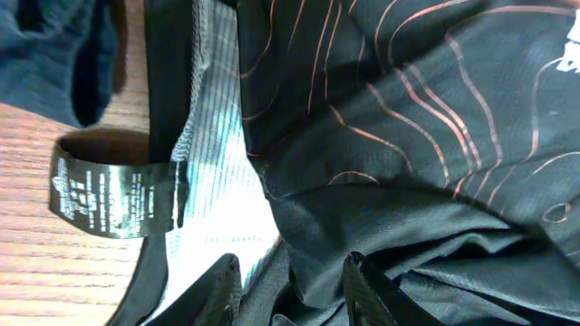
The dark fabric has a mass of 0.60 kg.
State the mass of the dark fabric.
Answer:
0.60 kg
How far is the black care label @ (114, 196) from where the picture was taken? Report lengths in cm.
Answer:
10.1
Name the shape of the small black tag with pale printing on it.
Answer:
Roughly rectangular
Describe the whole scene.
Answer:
A crumpled dark garment or cloth with reddish stitching lies on a light wooden surface, with a pale panel and a black printed tag showing at the left. The dark tips of a gripper reach in from the bottom edge.
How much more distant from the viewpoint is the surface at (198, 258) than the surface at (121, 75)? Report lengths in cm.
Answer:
2.6
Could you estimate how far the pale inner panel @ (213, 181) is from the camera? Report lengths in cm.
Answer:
12.4
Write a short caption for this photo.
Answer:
Gripper over a crumpled dark garment
